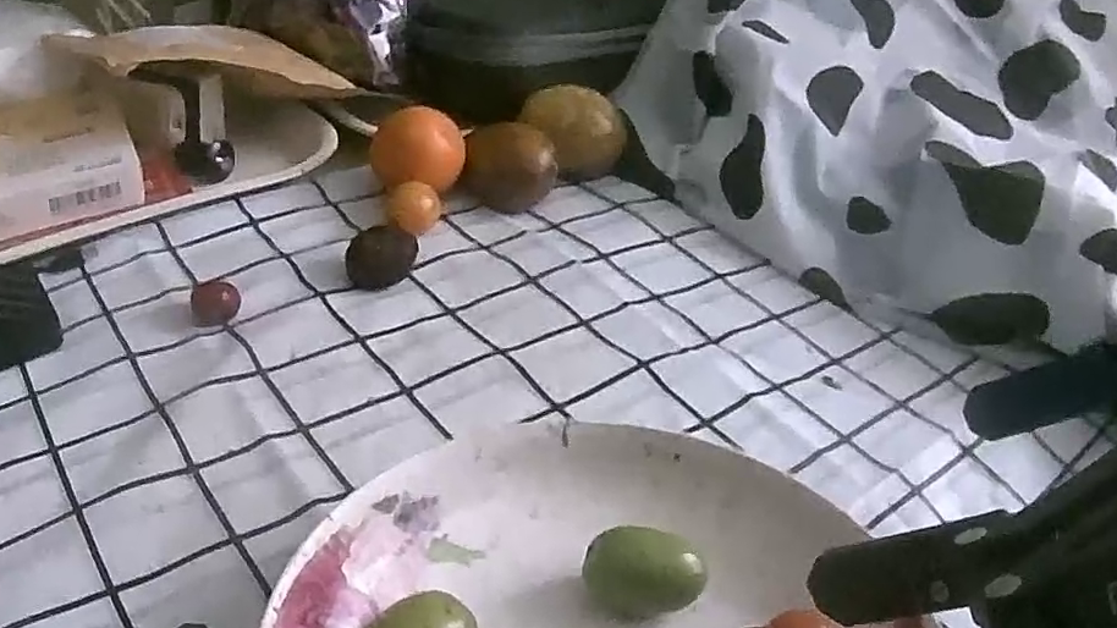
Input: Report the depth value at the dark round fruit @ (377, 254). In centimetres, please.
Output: I'd estimate 41.7 centimetres.
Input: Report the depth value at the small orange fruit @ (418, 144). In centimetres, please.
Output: I'd estimate 46.4 centimetres.
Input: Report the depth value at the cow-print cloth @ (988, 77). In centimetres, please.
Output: I'd estimate 51.6 centimetres.
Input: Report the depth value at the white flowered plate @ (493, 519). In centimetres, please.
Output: I'd estimate 30.2 centimetres.
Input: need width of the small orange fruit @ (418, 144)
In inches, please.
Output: 2.0 inches
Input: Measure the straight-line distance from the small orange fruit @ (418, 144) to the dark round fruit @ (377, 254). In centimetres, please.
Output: 8.5 centimetres
